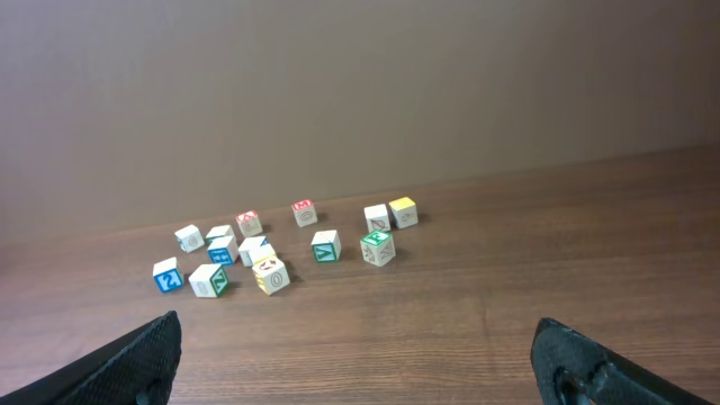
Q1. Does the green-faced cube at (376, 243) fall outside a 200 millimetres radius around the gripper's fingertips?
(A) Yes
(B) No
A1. (A)

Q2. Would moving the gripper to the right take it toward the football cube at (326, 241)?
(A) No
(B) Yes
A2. (A)

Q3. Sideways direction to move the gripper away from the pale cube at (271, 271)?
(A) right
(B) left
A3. (A)

